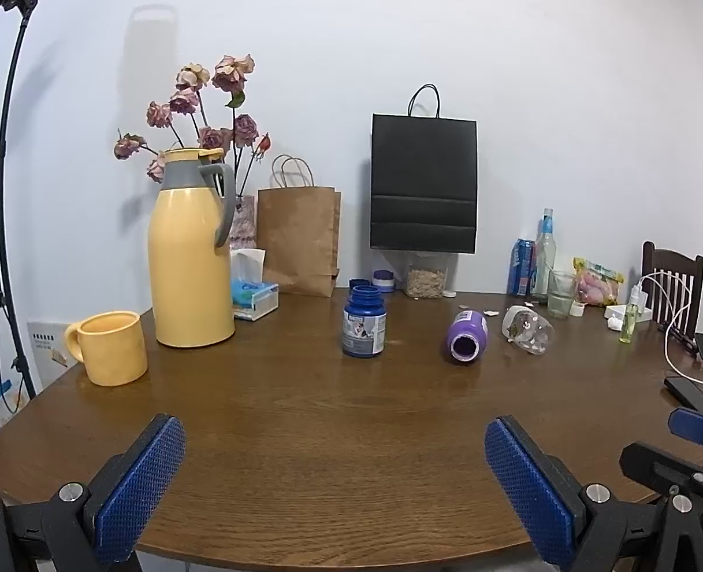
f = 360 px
What depth does the camera see pixel (536, 460) at, in centimeters? Digits only. Answer: 7.7
Please tell me the depth of pixel (368, 209) as seen from the camera. I need it in centimeters. Digits only. Answer: 91.8
From the camera's point of view, which is nearer: pixel (66, 427) or pixel (406, 559)? Answer: pixel (406, 559)
